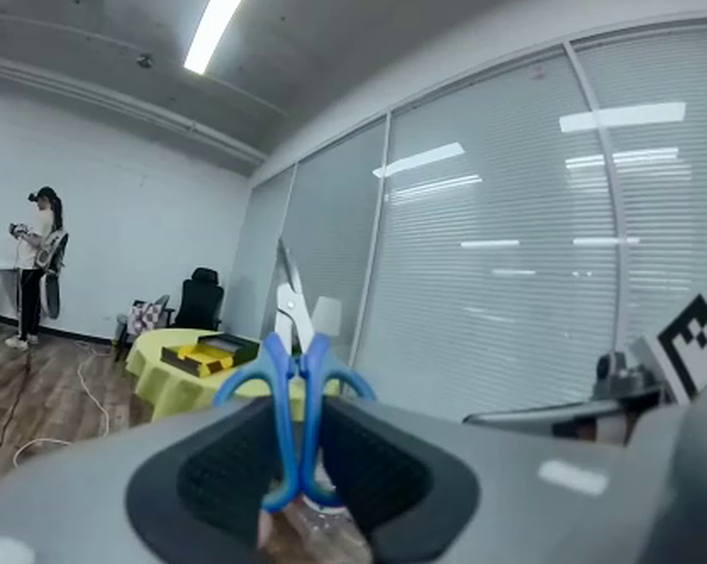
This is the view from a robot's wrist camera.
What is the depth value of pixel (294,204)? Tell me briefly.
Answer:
Approximately 2.19 m.
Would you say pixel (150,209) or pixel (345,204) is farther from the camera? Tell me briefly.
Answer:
Pixel (150,209) sits farther back.
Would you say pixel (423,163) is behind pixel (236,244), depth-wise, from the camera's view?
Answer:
no
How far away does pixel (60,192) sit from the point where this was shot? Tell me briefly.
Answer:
I'd say 1.55 m.
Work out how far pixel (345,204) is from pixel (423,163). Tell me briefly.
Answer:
Estimated: 0.58 m.
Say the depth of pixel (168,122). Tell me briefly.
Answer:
Depth: 2.05 m.
